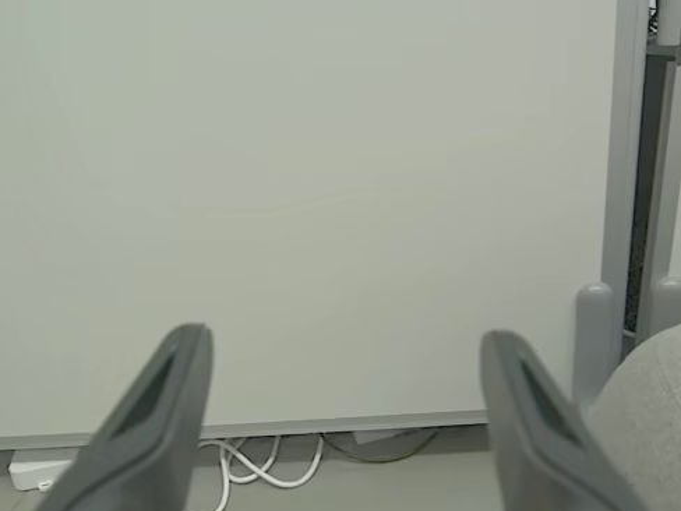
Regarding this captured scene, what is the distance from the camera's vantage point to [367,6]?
670 millimetres

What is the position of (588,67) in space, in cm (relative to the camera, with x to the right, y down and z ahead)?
(24.0, -18.2, 67.7)

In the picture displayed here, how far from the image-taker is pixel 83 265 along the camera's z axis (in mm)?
795

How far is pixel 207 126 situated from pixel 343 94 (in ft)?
0.480

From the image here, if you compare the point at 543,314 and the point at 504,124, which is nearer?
the point at 504,124

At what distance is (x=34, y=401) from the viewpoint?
875 millimetres

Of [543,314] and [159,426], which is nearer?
[159,426]

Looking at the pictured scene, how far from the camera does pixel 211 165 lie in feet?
2.424

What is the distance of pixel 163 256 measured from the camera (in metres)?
0.784

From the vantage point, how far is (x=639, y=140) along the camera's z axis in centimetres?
71.2

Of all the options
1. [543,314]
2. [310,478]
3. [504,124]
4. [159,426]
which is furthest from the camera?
[310,478]

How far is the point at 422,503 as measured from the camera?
807 mm

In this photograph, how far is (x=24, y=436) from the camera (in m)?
0.898

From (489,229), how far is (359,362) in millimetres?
222

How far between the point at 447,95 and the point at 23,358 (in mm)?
601

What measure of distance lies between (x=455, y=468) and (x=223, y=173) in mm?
468

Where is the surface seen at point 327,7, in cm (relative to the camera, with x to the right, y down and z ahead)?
(-1.4, -23.5, 67.3)

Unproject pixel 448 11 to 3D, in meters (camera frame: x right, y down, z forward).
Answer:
(0.101, -0.230, 0.667)

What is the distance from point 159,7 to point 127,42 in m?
0.049

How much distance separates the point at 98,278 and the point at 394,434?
43.9 centimetres

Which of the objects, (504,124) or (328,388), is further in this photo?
(328,388)

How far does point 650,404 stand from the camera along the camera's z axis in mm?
419

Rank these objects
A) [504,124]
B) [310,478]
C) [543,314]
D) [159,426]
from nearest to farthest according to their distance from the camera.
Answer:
[159,426] < [504,124] < [543,314] < [310,478]
